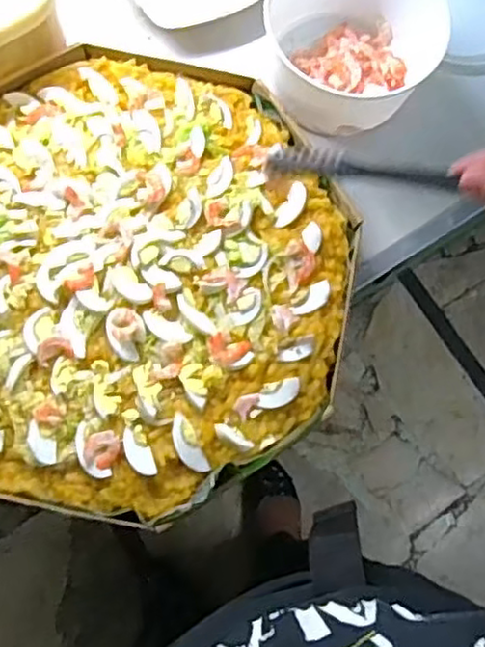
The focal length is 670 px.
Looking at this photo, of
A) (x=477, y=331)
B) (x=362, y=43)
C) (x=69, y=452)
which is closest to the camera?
(x=69, y=452)

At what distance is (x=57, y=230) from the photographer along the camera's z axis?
1.861ft

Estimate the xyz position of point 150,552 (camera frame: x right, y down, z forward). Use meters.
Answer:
(-0.160, 0.390, 1.201)

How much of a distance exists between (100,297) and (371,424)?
861 mm

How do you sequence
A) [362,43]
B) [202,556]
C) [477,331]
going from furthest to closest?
1. [477,331]
2. [202,556]
3. [362,43]

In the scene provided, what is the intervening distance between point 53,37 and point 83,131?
0.11 m

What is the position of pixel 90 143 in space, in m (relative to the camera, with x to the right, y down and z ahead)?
(-0.138, -0.164, 0.590)

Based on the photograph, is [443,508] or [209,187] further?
[443,508]

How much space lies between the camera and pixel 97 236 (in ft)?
1.87

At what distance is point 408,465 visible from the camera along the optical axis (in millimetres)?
1303

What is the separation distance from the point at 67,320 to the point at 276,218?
20.2 centimetres

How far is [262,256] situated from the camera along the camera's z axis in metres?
0.58

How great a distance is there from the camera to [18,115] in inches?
23.18

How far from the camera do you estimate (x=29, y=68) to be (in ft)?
2.01

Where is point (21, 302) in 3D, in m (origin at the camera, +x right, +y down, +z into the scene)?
(-0.185, -0.020, 0.558)

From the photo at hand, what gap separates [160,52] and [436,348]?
2.885 ft

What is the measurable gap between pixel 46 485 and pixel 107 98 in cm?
34.2

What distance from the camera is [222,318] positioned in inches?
22.25

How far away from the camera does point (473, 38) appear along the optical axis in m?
0.69

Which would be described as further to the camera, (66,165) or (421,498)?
(421,498)

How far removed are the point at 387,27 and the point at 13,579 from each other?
1.08m

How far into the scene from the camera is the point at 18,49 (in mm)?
594
